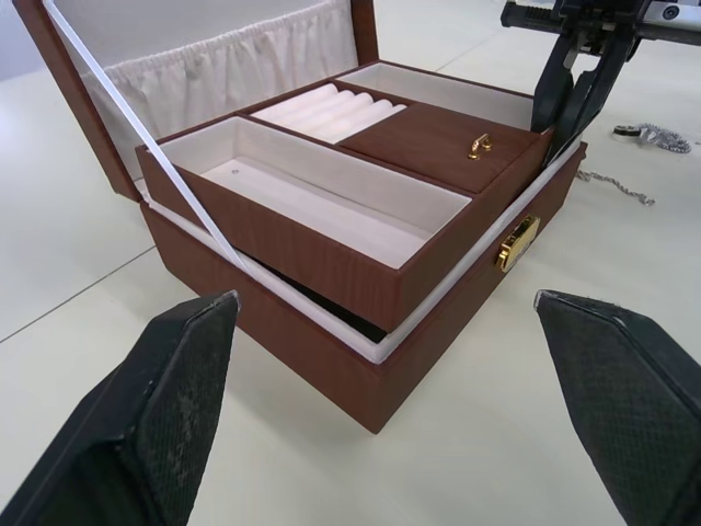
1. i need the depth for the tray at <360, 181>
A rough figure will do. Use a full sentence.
The camera sees the tray at <360, 181> at a depth of 0.23 m.
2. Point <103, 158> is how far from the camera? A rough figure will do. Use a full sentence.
Seen from the camera, point <103, 158> lies at a depth of 0.23 m.
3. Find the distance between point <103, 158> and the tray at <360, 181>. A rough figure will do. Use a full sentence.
A straight line from point <103, 158> to the tray at <360, 181> would be 0.14 m long.
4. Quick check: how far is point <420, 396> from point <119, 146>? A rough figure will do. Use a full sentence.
The direct distance between point <420, 396> and point <119, 146> works out to 0.21 m.
